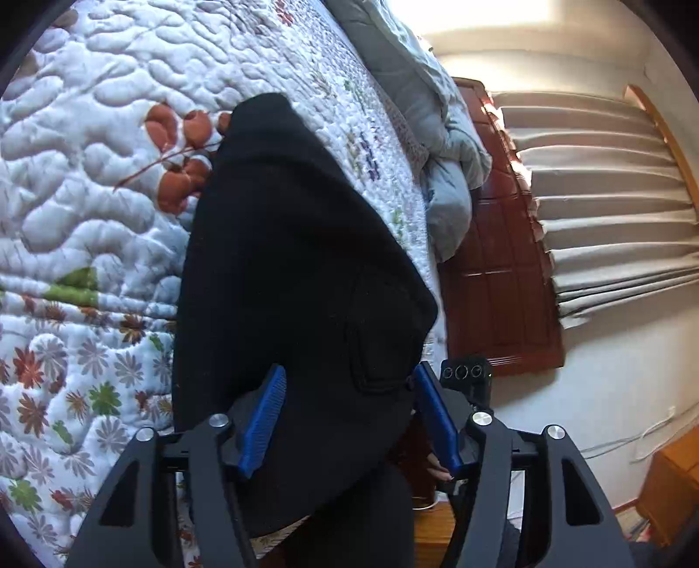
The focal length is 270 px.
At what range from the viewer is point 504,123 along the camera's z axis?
1.11 m

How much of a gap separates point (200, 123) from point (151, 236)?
7.0 cm

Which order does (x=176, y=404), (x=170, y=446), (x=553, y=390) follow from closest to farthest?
1. (x=170, y=446)
2. (x=176, y=404)
3. (x=553, y=390)

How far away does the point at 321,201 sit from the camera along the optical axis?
13.7 centimetres

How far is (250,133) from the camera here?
0.11 metres

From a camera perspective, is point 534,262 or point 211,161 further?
point 534,262

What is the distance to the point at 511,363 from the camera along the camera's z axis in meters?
0.97

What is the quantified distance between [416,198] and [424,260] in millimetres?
200

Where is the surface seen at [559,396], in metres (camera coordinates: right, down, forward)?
(1.021, 0.479, 0.938)

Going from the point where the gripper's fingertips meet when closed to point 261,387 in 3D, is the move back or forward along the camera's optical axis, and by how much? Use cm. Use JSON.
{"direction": "back", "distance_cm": 3.5}

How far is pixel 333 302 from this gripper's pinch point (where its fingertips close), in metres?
0.04

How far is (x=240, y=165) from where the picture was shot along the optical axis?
0.346 ft

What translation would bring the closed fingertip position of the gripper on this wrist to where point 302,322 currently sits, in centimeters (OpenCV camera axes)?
(-2.4, -2.1, 0.9)

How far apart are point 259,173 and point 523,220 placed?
132.6cm

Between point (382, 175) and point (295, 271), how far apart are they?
36.8 cm

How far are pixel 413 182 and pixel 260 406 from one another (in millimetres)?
788

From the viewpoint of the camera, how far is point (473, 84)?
120.8cm

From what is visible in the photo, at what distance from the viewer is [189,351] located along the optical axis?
0.298 ft

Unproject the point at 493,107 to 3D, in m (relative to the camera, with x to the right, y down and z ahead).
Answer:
(0.905, -1.188, 1.177)

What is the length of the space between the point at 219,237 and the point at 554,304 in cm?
131.6

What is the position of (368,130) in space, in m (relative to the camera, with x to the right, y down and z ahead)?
(0.035, -0.300, 0.414)

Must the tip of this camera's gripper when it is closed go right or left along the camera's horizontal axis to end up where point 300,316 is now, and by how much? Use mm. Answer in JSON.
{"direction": "left", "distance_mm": 25}

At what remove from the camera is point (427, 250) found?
0.81m

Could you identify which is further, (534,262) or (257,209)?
(534,262)

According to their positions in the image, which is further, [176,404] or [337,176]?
[337,176]

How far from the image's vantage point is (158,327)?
0.298ft

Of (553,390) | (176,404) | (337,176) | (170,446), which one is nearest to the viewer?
(170,446)
